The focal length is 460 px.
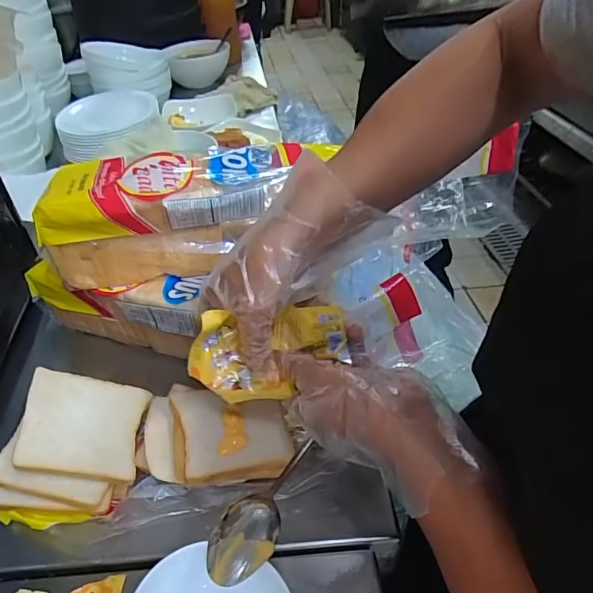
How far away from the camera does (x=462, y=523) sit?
0.830ft

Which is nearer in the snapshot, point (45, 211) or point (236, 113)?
point (45, 211)

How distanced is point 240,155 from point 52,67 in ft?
2.387

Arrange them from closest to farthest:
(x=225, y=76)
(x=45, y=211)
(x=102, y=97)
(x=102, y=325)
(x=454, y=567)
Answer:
(x=454, y=567) < (x=45, y=211) < (x=102, y=325) < (x=102, y=97) < (x=225, y=76)

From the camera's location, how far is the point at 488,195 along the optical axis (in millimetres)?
487

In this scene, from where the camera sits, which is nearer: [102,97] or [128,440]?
[128,440]

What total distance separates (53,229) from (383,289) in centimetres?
31.3

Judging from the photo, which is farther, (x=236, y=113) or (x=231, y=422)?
(x=236, y=113)

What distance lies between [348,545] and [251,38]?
1.526 m

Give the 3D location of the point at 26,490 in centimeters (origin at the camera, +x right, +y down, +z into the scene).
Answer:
(-20.9, 15.0, 31.6)

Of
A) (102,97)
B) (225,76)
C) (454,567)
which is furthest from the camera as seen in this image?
(225,76)

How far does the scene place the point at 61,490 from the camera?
320 millimetres

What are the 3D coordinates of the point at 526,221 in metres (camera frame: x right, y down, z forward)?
(0.226, -0.070, 0.499)

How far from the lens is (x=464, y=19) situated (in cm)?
100.5

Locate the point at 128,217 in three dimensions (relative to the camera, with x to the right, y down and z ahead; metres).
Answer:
(-0.154, -0.071, 0.412)

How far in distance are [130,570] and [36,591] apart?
7.0cm

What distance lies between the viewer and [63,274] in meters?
0.439

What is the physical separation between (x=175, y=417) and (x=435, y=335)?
1.924 ft

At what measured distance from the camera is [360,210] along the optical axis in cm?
32.4

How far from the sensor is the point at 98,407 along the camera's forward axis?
35.7 cm

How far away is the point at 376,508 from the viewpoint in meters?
0.357

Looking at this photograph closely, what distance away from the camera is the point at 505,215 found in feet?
1.630

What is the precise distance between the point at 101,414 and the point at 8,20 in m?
0.603
